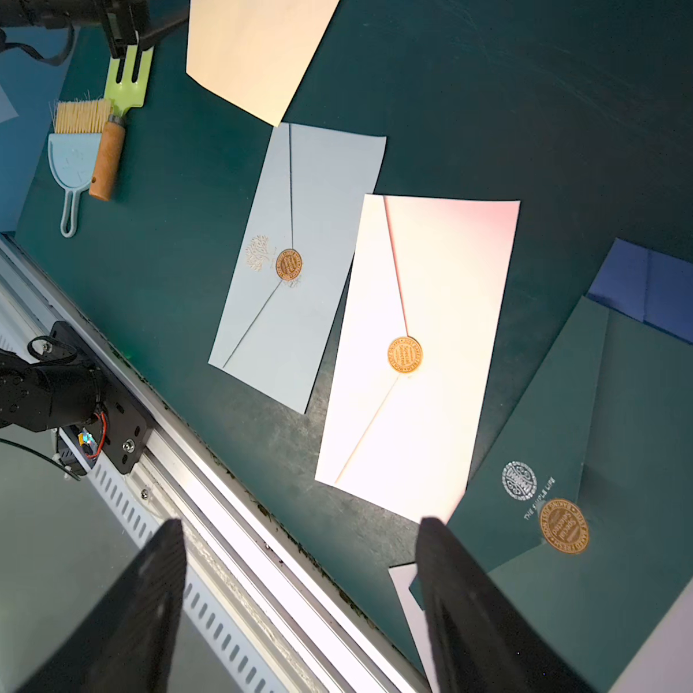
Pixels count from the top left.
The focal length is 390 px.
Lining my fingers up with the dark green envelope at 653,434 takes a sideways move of 20.6 centimeters to the right.
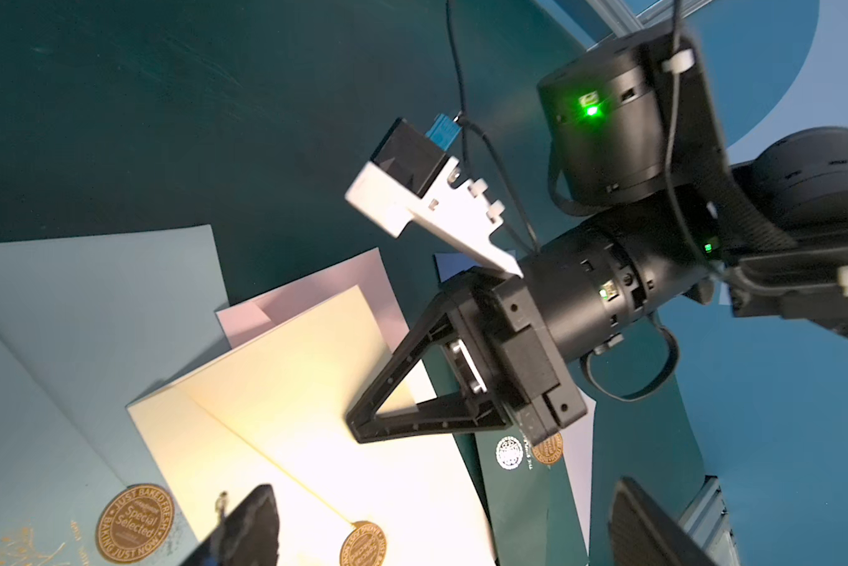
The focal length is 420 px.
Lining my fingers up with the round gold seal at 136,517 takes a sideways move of 12.1 centimeters to the left.
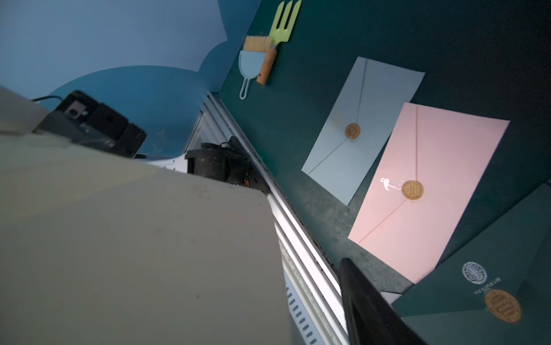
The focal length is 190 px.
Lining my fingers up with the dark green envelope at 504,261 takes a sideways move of 25.3 centimeters to the right.
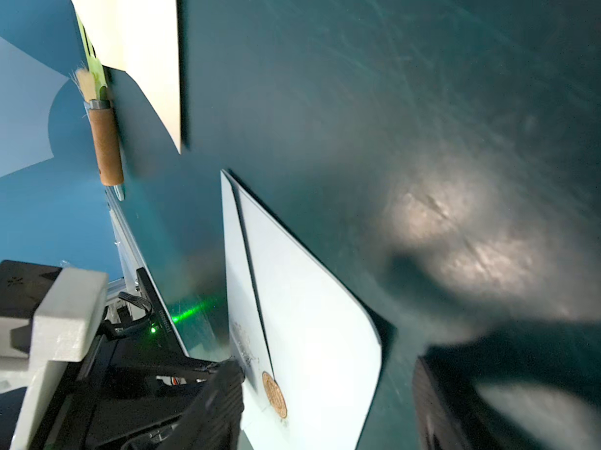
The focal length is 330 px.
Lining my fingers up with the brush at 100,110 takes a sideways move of 23.5 centimeters to the left.
